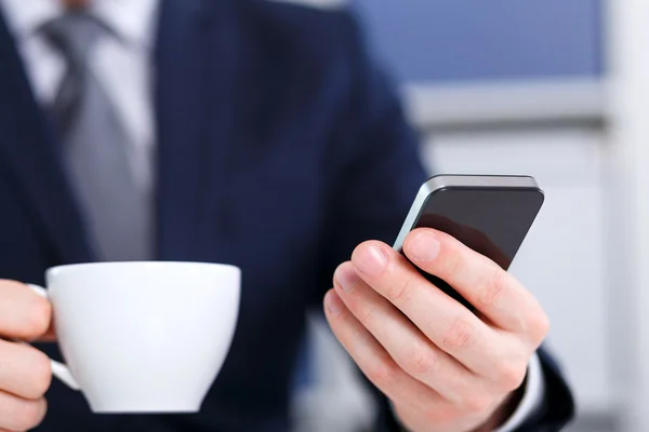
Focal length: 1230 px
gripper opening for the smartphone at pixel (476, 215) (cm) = 6.5
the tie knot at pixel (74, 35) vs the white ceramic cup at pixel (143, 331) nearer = white ceramic cup
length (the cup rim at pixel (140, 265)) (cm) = 9.9
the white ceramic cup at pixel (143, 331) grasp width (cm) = 9.3
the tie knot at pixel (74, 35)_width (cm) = 4.1
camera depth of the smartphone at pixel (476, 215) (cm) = 59.5
